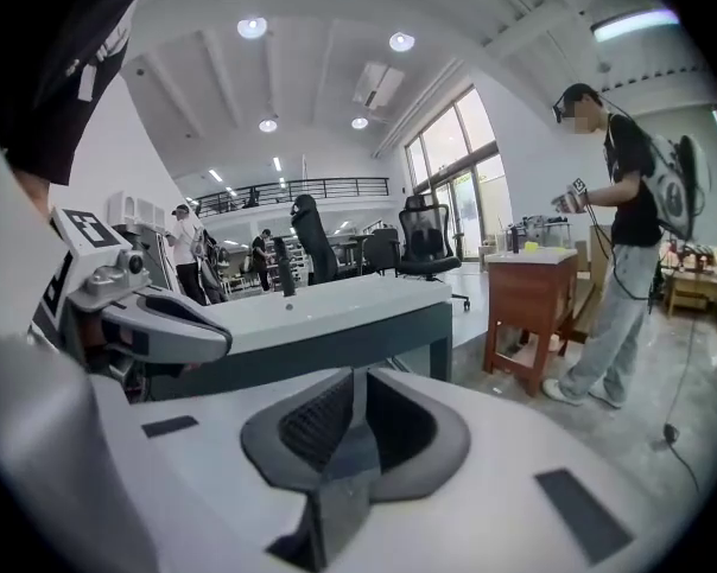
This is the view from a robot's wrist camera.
the spot at pixel column 398, row 156 distance from lens ... 5.39 meters.
front-most of the spot at pixel column 486, row 193, the spot at pixel column 226, row 388 ... The spot at pixel column 226, row 388.
the spot at pixel column 422, row 224 or the spot at pixel column 411, row 272 nearer camera ... The spot at pixel column 411, row 272.
camera range to the spot at pixel column 462, row 380 ... 1.02 meters.
the spot at pixel column 430, row 186 distance from lens ... 4.85 meters.
